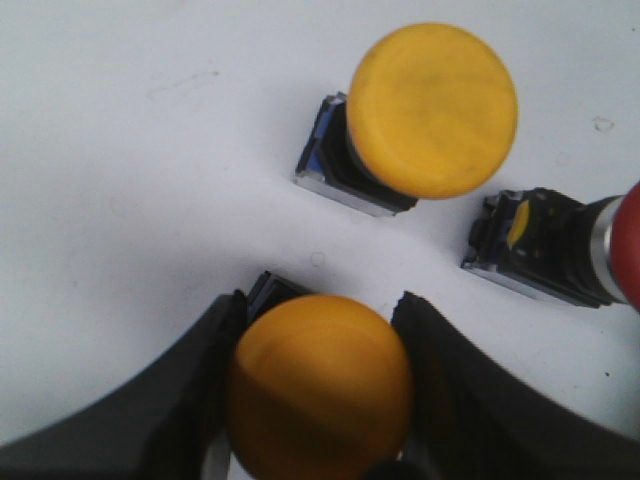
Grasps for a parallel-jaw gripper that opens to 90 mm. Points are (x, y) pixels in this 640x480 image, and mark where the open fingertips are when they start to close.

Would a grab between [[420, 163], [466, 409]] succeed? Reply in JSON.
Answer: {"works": false, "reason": "finger_hits_object"}

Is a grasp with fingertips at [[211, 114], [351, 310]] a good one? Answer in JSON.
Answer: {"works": false, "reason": "misses"}

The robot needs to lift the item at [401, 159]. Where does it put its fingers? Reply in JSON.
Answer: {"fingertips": [[330, 42], [455, 233]]}

